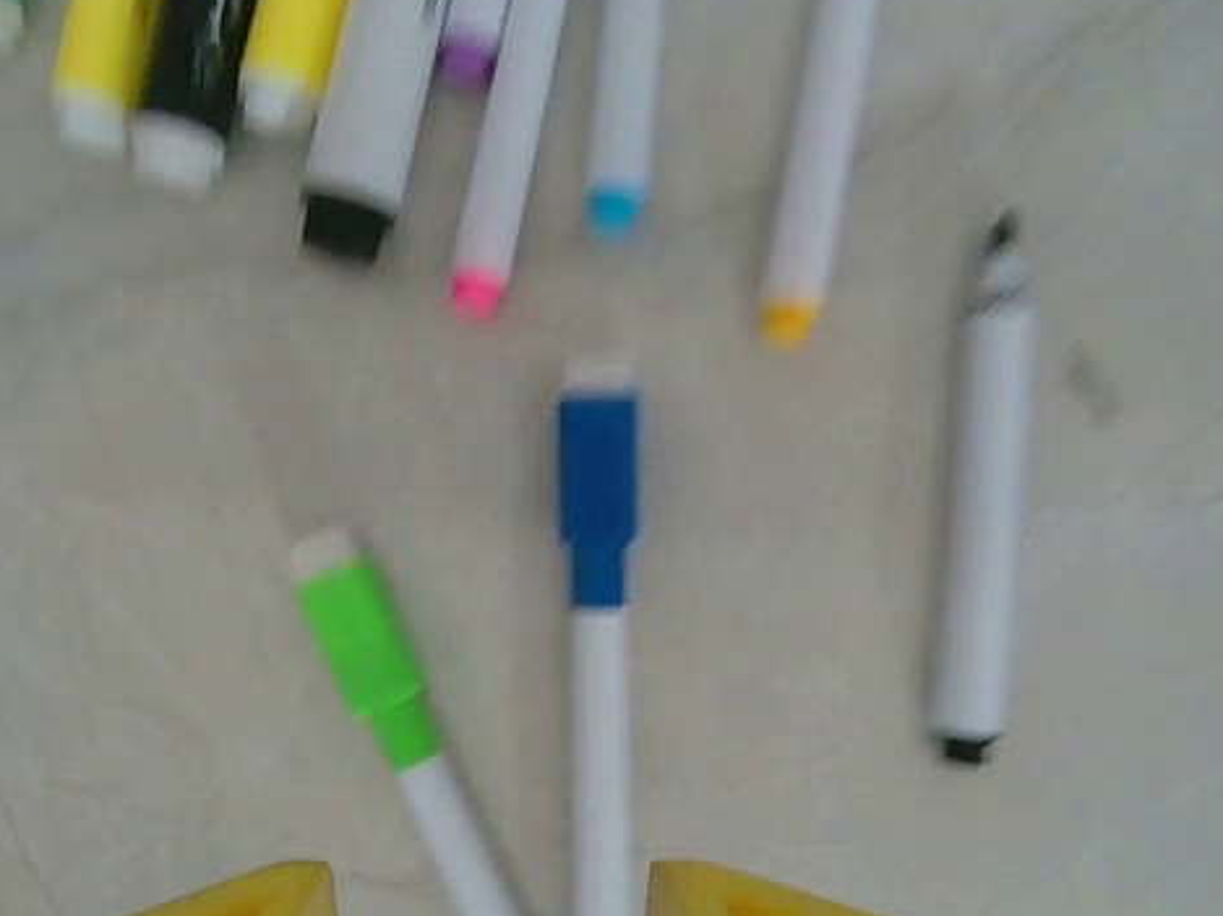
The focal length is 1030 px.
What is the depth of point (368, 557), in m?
0.176
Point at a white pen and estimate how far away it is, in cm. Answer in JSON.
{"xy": [1000, 332], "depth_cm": 16.8}
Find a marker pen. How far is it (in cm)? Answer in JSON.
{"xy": [361, 150], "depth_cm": 16.2}
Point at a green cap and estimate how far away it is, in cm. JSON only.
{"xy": [355, 625], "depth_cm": 16.8}
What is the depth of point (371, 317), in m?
0.178
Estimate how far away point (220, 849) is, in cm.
18.1
